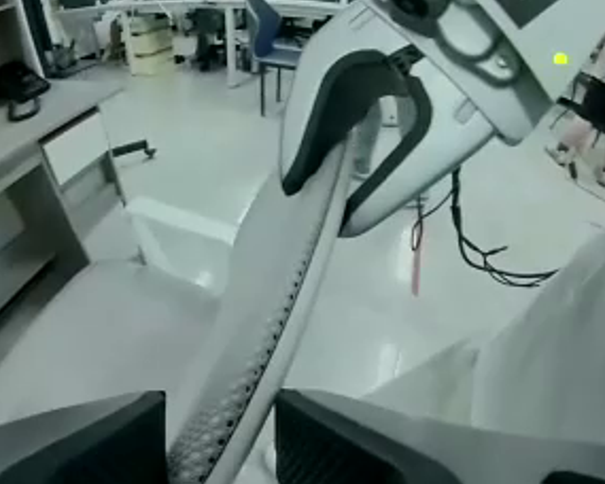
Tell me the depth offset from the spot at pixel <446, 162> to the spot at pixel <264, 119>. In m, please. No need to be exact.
2.1
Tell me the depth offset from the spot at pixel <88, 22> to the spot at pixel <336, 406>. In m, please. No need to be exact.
-3.0
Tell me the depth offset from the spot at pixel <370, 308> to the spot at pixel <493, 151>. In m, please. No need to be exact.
1.0
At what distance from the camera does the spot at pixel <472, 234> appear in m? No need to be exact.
1.6
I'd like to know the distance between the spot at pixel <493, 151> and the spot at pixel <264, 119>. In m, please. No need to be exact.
1.7
